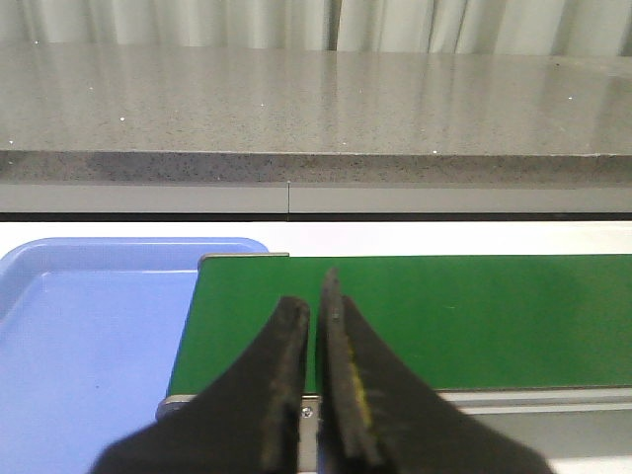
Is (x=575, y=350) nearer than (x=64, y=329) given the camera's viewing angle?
Yes

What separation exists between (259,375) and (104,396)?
35.1 centimetres

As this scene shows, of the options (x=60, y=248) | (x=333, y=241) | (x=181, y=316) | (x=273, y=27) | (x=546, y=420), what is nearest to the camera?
(x=546, y=420)

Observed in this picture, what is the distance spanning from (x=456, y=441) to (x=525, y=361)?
1.001 ft

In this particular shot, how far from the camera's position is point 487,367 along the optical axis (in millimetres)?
325

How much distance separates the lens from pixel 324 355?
10.3cm

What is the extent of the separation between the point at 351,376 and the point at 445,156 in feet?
1.778

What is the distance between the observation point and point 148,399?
14.63 inches

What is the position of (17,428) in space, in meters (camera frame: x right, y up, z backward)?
(-0.213, -0.152, -0.346)

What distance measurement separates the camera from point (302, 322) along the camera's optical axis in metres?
0.102

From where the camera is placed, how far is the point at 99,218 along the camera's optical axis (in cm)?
60.4

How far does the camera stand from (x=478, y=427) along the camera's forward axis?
64 millimetres

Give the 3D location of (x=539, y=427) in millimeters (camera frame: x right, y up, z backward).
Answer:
(152, -144, -332)

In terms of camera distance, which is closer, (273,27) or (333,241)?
(333,241)

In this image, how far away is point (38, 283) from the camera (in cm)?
49.0

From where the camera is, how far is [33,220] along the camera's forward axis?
0.599 m

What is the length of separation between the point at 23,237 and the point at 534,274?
545 millimetres

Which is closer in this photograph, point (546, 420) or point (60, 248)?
point (546, 420)

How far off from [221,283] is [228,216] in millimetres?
228

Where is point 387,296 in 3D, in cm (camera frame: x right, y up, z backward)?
(5.7, -6.6, -38.9)

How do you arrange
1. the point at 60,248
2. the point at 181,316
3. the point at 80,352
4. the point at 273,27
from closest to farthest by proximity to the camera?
the point at 80,352 < the point at 181,316 < the point at 60,248 < the point at 273,27

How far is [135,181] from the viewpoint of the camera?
581 millimetres

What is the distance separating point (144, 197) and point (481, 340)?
425 millimetres
